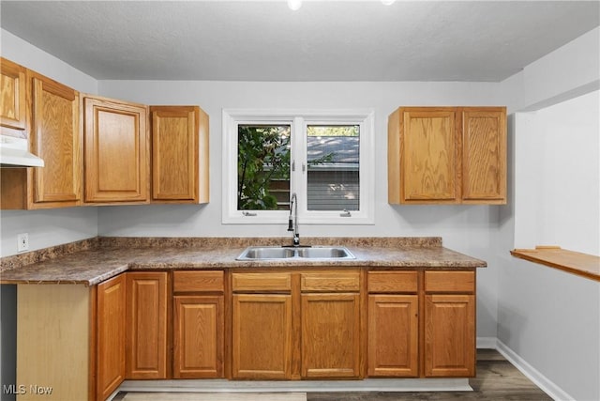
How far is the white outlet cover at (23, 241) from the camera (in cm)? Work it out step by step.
Opposite edges: (22, 233), (23, 251)
Actual size: about 11.4 cm
Apparent size = sqrt((23 - 22)^2 + (251 - 233)^2) = 18 px
Focal length: about 330 px
Depth = focal length * actual size / apparent size = 330 * 11.4 / 18 = 209.0 cm
